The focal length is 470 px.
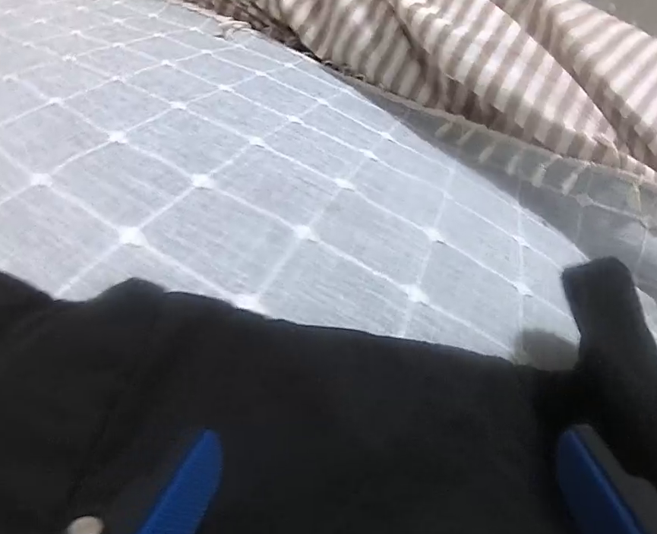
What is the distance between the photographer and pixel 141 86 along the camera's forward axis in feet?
1.090

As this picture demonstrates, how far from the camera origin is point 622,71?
1.263ft

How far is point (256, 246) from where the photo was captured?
0.238 m

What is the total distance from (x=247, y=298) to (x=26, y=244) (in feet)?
0.364

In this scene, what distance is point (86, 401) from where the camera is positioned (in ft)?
0.384

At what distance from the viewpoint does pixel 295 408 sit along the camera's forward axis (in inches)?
5.72

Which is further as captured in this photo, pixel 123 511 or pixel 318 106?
pixel 318 106

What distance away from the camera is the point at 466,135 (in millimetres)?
440

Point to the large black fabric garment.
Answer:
[293, 438]

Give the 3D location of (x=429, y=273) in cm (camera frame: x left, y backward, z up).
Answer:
(-6.0, -27.3, -0.4)

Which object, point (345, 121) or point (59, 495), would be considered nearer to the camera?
point (59, 495)

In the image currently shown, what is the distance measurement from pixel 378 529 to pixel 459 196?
11.79 inches

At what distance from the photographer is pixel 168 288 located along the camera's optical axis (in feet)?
0.644

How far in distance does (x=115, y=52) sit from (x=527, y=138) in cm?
39.9

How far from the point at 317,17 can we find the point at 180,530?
52.9 centimetres

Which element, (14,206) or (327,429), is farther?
(14,206)

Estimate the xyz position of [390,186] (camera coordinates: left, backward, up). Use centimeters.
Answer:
(-4.5, -34.0, 6.0)

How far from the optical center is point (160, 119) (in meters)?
0.302
